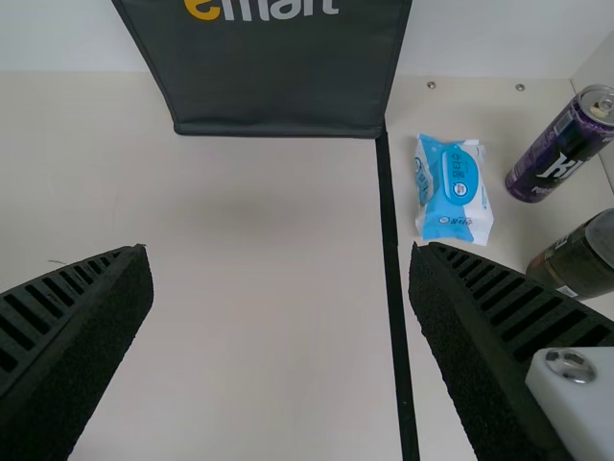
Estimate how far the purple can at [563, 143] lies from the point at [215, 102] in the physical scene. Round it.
41cm
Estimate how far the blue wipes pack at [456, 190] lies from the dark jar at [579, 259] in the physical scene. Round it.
14cm
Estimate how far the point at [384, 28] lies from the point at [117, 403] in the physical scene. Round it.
48cm
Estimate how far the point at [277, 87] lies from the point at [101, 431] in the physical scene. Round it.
43cm
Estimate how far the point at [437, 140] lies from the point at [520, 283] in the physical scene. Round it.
45cm
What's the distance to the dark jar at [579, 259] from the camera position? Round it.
37cm
